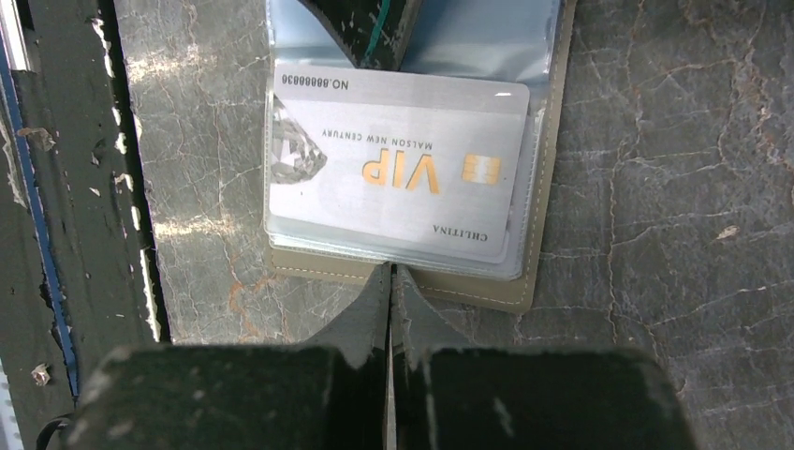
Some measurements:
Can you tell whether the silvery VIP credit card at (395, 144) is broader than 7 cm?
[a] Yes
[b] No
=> b
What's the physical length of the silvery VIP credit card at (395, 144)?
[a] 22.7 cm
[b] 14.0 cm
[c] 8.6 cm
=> c
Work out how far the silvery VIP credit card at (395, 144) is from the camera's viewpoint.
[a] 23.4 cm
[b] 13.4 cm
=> b
